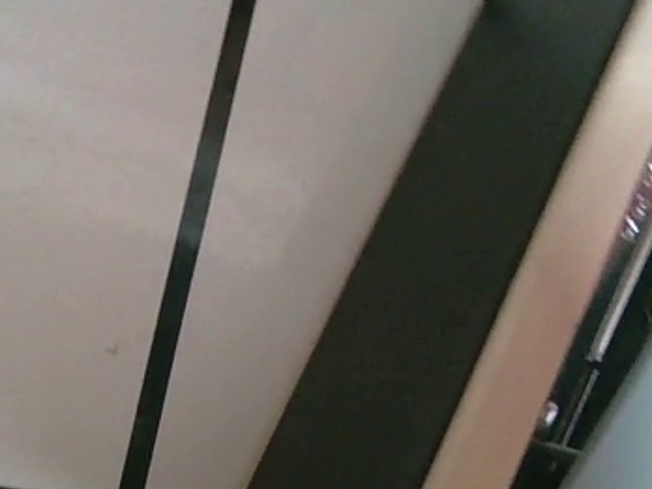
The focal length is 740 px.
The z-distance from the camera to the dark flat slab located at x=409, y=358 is 9.3 cm.
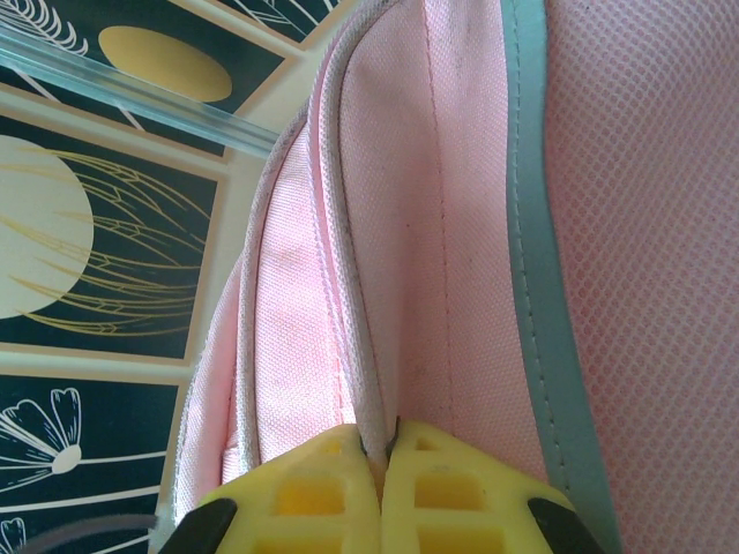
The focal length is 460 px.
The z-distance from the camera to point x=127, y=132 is 70.8 cm.
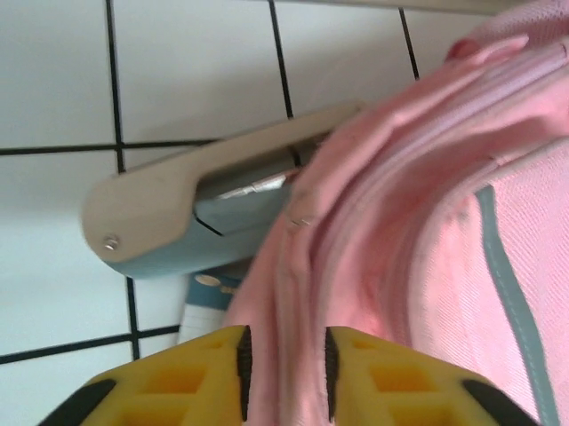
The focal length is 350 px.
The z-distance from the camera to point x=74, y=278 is 17.3 cm.
